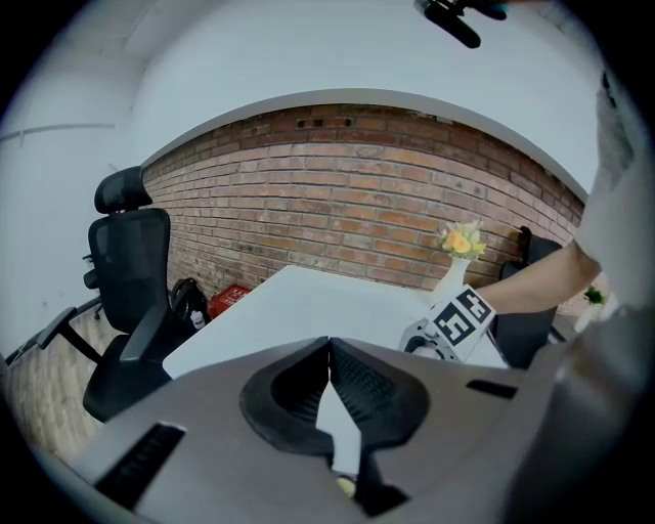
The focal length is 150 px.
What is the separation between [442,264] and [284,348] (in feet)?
2.233

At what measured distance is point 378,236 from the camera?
58.6 cm

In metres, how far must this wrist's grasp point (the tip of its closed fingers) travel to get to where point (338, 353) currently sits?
0.019

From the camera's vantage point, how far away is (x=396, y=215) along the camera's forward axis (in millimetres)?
542

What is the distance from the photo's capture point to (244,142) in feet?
1.950

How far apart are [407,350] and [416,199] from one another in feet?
1.650

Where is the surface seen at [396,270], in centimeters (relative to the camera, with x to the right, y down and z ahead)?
(29.0, 3.9, 60.8)

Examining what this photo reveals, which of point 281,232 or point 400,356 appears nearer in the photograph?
point 400,356

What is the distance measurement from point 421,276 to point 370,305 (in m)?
0.280

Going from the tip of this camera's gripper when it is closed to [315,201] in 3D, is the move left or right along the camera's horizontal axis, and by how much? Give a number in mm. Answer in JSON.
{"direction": "left", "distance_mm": 52}

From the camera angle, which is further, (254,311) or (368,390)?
(254,311)

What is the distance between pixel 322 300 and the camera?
1.630ft

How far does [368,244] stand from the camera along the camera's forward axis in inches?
23.84

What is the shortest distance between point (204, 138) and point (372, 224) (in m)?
1.096

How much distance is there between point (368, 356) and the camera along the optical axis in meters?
0.077

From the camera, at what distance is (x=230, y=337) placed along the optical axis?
0.309m

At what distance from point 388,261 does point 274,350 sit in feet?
1.956

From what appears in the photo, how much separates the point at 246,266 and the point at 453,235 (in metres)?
0.945

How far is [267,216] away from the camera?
27.01 inches

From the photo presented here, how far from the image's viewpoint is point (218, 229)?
80.2cm

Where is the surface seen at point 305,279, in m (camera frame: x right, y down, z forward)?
(-0.084, 0.074, 0.611)

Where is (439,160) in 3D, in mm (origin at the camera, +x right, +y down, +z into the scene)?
(413, -371, 431)

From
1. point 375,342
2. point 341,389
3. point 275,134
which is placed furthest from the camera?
point 275,134

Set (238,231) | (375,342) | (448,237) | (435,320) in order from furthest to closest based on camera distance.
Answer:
(238,231)
(448,237)
(375,342)
(435,320)

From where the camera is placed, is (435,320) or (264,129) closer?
(435,320)

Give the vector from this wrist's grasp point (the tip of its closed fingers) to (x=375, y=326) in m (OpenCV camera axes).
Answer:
(0.126, 0.129, 0.289)

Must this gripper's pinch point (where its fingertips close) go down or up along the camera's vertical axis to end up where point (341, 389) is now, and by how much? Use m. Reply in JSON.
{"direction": "down", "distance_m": 0.036}
